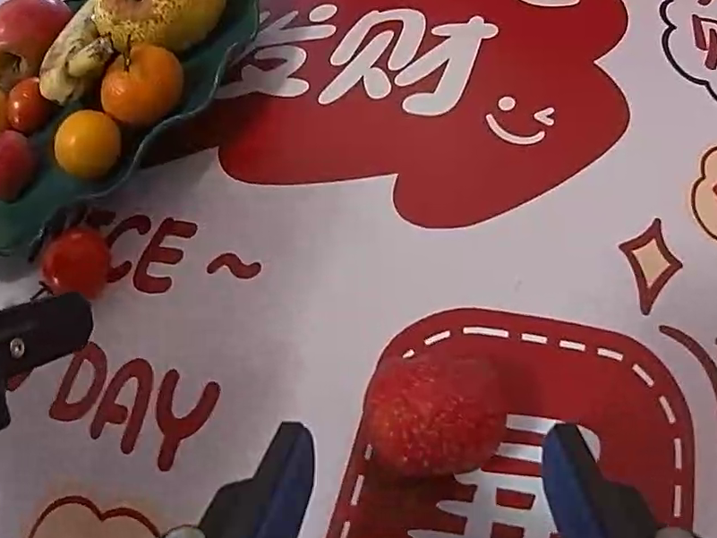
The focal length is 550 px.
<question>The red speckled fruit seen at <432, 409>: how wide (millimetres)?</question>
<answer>33</answer>
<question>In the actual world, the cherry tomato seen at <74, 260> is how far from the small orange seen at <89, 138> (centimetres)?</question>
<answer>5.8</answer>
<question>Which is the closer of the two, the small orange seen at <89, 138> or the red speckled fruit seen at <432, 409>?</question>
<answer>red speckled fruit</answer>
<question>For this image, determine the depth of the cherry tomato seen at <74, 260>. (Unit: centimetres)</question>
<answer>16.8</answer>
